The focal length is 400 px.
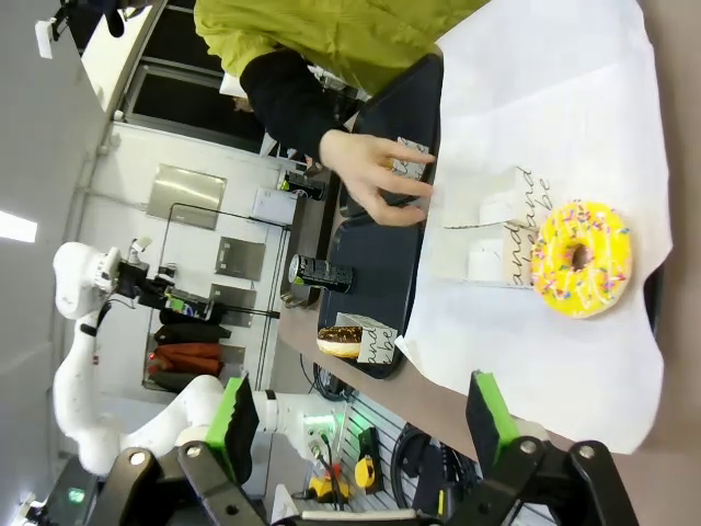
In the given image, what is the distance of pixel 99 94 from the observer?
3.001 meters

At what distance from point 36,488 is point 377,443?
3903 millimetres

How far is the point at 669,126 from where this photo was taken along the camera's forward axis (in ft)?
0.707

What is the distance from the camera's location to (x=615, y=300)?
24.0cm

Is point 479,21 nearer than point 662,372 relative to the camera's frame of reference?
No

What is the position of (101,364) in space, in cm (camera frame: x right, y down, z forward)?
(-256.1, 93.6, 360.6)

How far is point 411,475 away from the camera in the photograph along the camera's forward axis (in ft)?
2.160

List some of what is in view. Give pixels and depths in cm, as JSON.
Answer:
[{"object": "yellow-iced donut", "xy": [581, 258], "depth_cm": 28.4}]

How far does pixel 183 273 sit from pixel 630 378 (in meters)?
4.093

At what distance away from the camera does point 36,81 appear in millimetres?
1739

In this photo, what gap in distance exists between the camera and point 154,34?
3490 mm

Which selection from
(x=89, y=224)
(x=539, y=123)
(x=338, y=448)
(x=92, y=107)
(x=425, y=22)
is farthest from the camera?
(x=89, y=224)

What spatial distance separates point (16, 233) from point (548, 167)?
304.6cm

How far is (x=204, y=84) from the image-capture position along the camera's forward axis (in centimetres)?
377.2

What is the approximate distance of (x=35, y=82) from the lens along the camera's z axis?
1.732m

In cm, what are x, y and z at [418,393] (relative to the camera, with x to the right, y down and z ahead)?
(9.5, 15.1, 48.8)

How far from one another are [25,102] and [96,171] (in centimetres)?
184.4

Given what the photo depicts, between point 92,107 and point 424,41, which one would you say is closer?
point 424,41
